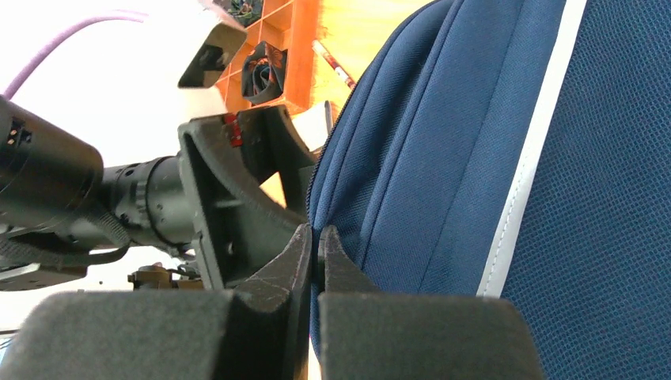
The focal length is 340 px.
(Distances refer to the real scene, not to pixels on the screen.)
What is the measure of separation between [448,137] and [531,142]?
0.096ft

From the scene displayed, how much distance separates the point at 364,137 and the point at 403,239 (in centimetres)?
4.4

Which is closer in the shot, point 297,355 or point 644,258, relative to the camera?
point 297,355

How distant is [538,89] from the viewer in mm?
126

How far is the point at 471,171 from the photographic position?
0.432ft

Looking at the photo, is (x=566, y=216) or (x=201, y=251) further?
(x=201, y=251)

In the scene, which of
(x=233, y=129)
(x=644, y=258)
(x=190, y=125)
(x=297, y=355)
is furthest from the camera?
(x=233, y=129)

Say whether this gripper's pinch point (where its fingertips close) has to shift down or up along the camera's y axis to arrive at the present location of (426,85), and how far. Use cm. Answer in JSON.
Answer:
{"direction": "up", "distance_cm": 6.0}

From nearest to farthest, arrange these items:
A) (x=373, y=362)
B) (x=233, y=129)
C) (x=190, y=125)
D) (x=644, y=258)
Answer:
(x=373, y=362), (x=644, y=258), (x=190, y=125), (x=233, y=129)

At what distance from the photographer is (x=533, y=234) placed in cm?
11.8

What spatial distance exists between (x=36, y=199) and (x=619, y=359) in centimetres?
24.6

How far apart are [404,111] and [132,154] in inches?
29.04

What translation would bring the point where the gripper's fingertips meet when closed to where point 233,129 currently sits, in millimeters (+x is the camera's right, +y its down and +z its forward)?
(-52, -53, 48)

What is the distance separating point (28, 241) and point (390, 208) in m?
0.216

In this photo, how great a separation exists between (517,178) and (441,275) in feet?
0.150

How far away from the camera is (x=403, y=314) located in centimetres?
3.3

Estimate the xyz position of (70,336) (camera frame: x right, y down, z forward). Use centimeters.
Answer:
(-2.4, 1.4, 3.1)

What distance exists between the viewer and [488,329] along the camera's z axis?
32 mm

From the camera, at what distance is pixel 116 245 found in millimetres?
207

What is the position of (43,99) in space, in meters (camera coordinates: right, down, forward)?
(-0.514, -0.158, 0.600)

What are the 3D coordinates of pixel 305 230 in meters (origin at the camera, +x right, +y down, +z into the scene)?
(-0.011, 0.017, 0.132)

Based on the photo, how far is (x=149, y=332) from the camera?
31 millimetres

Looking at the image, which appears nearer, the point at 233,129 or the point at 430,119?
the point at 430,119

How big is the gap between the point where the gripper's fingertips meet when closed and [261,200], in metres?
0.033

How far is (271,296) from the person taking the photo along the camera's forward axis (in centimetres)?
7.4

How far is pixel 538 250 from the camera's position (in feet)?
0.384

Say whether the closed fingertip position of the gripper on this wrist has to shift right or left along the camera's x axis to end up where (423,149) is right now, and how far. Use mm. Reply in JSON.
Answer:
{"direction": "right", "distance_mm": 41}
